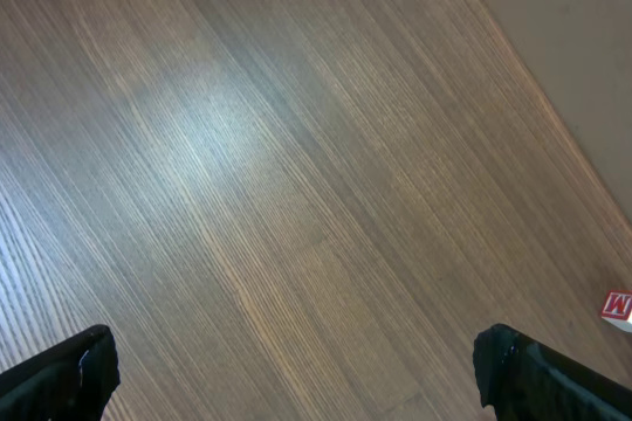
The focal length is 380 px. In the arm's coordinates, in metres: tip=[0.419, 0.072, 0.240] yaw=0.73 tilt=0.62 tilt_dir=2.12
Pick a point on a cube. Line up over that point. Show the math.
Cube: pixel (631, 310)
Spot straight below the gripper: (265, 290)
Offset right in the picture ≈ 0.337 m
Offset up in the picture ≈ -0.017 m
Picture right, in the arm's axes = (cos(yaw), sin(yaw)) = (cos(0.73), sin(0.73)) = (0.745, 0.667)
Picture up, in the arm's axes = (-sin(yaw), cos(yaw)) = (-0.667, 0.745)
Move = offset right · picture right + offset up · picture up = 0.337 · (0.745, 0.667) + (-0.017) · (-0.667, 0.745) = (0.262, 0.212) m
New position = tip + move = (0.419, 0.072) + (0.262, 0.212) = (0.681, 0.284) m
Length of the move = √(0.262² + 0.212²) = 0.337 m
Lined up to begin with (within 0.02 m)? 0.337 ≥ 0.02, so no
